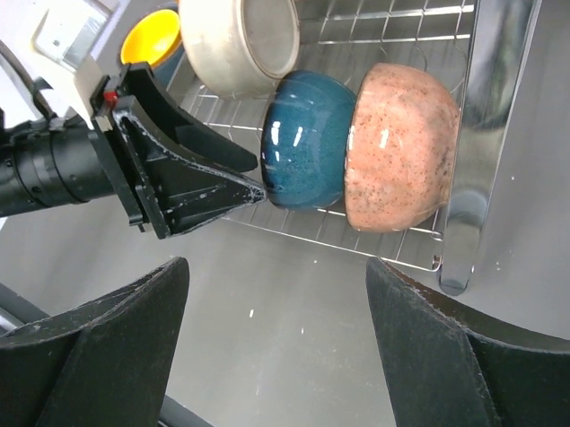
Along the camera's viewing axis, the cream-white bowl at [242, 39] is 12.9 in out.
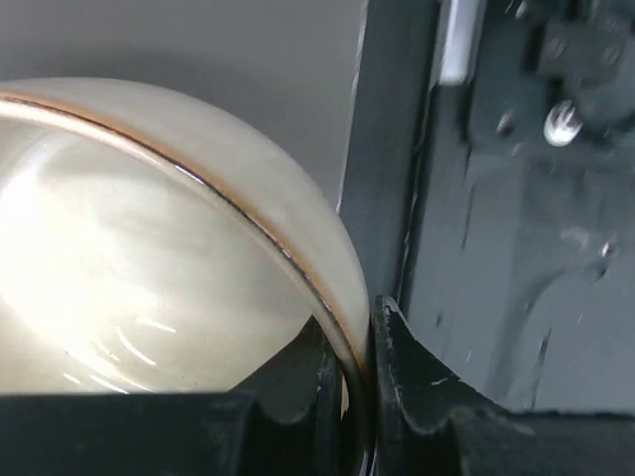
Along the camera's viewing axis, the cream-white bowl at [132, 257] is 6.5 in out.
